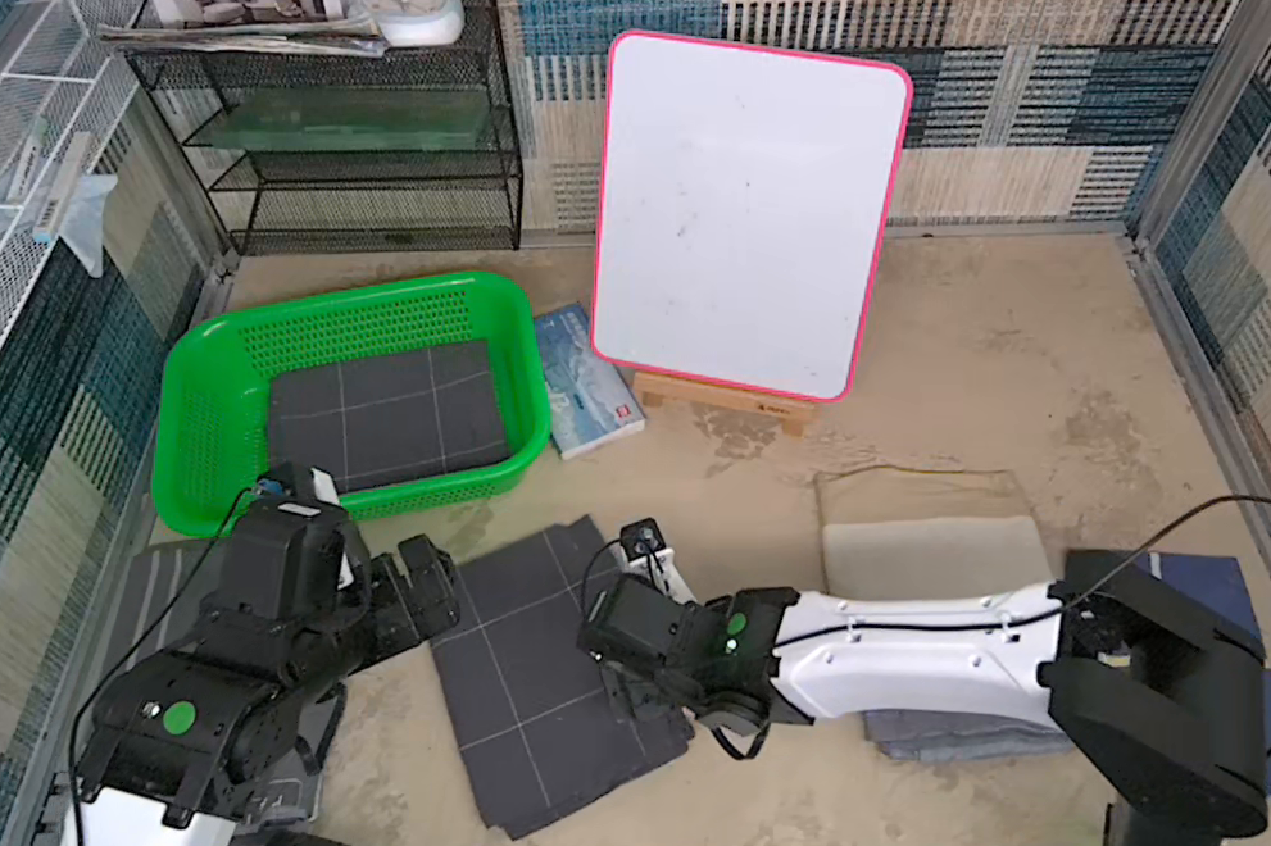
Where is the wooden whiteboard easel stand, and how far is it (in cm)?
(794, 415), 99.9 cm
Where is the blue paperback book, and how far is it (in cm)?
(595, 406), 104.6 cm
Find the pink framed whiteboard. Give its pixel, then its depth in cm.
(699, 224), 95.6 cm
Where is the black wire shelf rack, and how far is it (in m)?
(409, 145), 0.953 m
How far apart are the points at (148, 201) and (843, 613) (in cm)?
93.5
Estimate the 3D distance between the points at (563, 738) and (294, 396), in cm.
47.1
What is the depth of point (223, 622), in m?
0.52
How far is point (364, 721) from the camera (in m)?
0.87
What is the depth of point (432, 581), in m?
0.66
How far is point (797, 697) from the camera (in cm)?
58.9
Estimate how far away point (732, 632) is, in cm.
63.4
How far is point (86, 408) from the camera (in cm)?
98.3
